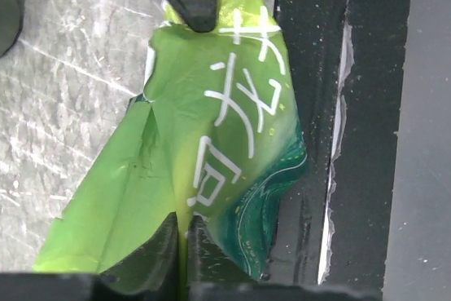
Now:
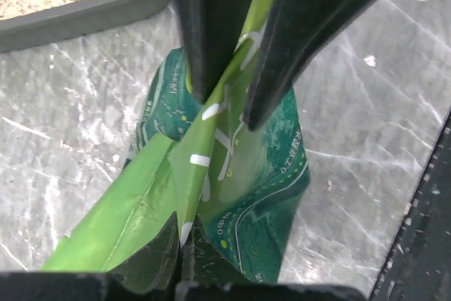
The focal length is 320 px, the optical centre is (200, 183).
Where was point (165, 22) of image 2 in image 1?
[21, 54]
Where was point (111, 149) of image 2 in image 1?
[10, 178]
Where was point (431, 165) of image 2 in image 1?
hidden
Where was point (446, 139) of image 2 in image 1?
hidden
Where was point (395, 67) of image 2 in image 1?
hidden
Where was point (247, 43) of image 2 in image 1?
moved
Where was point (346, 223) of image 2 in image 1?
hidden
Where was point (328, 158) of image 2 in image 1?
hidden
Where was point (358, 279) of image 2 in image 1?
hidden
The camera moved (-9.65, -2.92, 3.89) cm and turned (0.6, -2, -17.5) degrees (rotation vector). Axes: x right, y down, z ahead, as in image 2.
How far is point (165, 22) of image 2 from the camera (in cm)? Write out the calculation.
In image 1: (21, 54)
Lens distortion: small
With the camera's turn undone = (21, 54) rotated by (-0.6, 2, 17.5) degrees = (81, 15)
Parallax in x = 81 − 165 = -84 px
Pixels from centre = 81 − 200 = -119 px
Depth = (focal length × move right − pixels from centre × move ahead) ÷ parallax = (320 × (-9.65) − (-119) × 3.89) ÷ (-84) = (-3088 − (-462.91)) ÷ (-84) = -2625.09 ÷ (-84) = 31.3 cm
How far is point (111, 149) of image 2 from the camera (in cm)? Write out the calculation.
In image 1: (10, 178)
Lens distortion: small
With the camera's turn undone = (10, 178) rotated by (-0.6, 2, 17.5) degrees = (34, 127)
Parallax in x = 34 − 111 = -77 px
Pixels from centre = 34 − 200 = -166 px
Depth = (focal length × move right − pixels from centre × move ahead) ÷ parallax = (320 × (-9.65) − (-166) × 3.89) ÷ (-77) = (-3088 − (-645.74)) ÷ (-77) = -2442.26 ÷ (-77) = 31.7 cm
